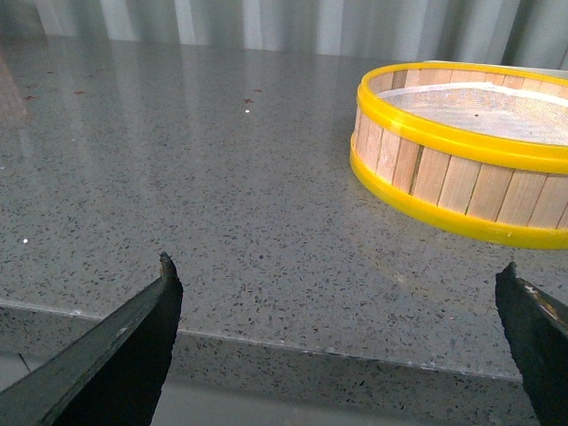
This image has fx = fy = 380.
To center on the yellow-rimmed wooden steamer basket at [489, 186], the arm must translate right.
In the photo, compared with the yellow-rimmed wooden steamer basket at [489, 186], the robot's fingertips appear lower.
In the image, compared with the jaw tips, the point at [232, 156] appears higher.
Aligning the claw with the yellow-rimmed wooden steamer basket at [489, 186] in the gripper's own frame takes 10cm to the right and 3cm down.
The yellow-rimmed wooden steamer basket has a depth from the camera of 22cm.
